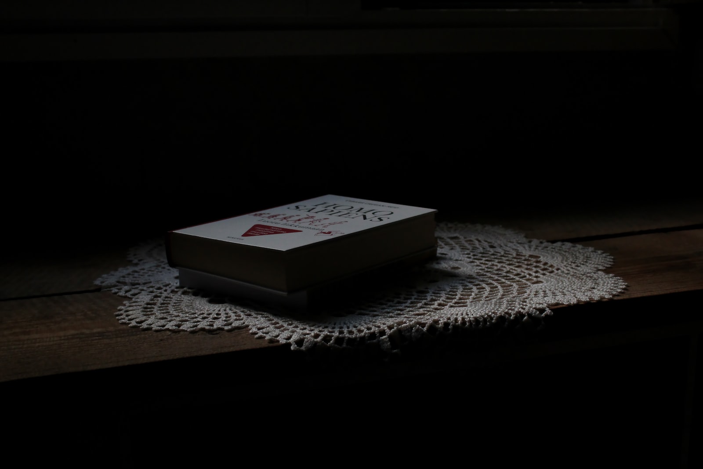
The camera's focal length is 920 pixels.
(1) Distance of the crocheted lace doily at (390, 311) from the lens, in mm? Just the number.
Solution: 807
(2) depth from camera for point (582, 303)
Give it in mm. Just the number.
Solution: 820
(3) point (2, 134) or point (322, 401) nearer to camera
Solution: point (322, 401)
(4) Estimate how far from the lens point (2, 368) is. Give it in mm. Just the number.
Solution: 725
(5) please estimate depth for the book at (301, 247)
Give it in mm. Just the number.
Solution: 799
